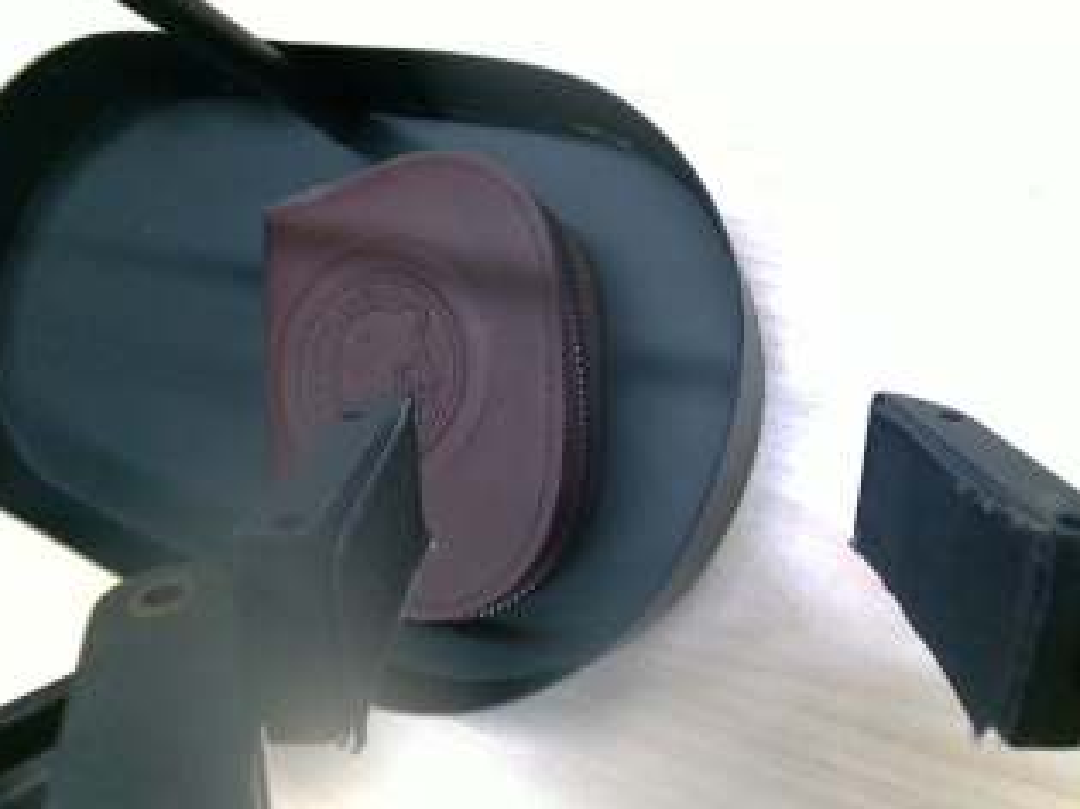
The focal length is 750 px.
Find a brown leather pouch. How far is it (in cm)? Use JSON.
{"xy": [433, 293], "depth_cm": 17.0}
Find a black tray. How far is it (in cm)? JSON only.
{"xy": [84, 303], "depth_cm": 26.5}
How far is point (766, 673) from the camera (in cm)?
16.1
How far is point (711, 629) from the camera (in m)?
0.166
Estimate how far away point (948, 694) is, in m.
0.148
